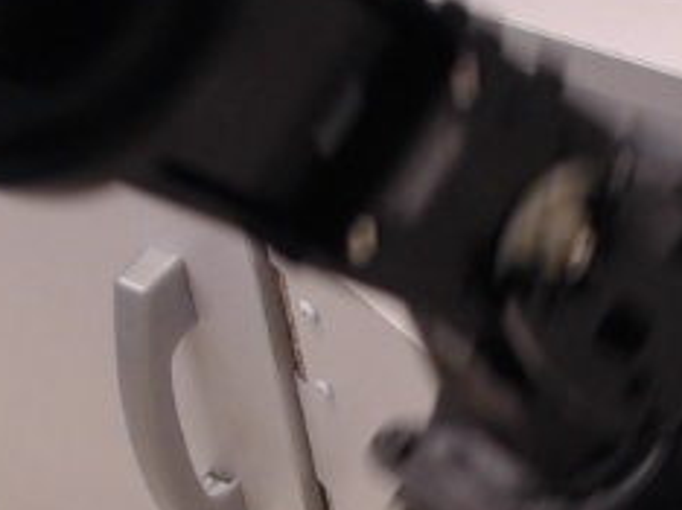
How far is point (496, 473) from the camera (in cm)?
29.1
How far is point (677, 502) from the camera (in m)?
0.318
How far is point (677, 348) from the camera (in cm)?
26.5
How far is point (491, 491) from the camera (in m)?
0.290
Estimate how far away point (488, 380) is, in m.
0.262
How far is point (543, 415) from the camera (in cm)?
26.6
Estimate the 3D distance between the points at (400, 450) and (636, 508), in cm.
6.7
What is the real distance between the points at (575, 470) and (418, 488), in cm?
7.2
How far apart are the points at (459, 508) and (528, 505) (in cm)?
5.8
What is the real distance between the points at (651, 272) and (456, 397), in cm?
5.3
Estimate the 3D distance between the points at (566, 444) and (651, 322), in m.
0.029
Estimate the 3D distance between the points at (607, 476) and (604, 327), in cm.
3.3
